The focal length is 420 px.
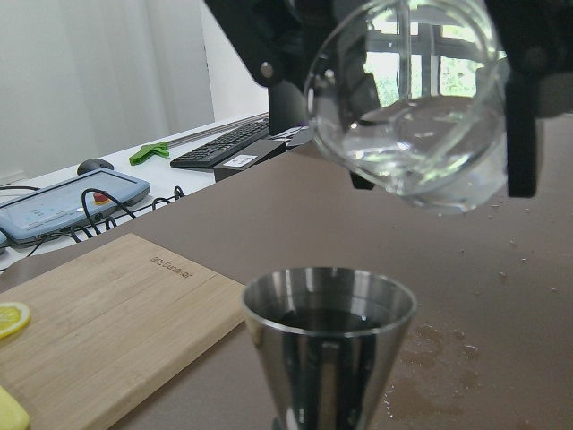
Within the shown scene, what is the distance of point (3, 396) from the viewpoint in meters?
0.315

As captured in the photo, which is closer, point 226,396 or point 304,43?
point 304,43

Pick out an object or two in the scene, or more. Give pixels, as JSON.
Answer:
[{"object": "metal jigger", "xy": [329, 331]}, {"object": "clear glass", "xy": [412, 117]}]

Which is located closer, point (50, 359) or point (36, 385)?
point (36, 385)

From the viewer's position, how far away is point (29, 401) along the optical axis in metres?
0.318

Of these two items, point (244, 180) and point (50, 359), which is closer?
point (50, 359)

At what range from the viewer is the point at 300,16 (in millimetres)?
130

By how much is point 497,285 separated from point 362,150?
1.238 ft

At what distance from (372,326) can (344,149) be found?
5.7 centimetres

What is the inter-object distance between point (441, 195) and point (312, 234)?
0.433 metres

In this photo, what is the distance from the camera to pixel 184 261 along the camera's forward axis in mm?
490

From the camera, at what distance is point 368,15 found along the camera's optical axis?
0.399 feet

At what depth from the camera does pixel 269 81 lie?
15.2 cm

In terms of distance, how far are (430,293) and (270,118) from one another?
573mm

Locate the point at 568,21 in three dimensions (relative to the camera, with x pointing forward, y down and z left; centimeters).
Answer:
(10.5, -5.0, -7.1)

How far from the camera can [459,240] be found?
529 mm

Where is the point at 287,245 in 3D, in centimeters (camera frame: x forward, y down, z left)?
(54.4, 3.6, -0.1)

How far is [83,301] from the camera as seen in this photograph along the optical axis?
431 millimetres
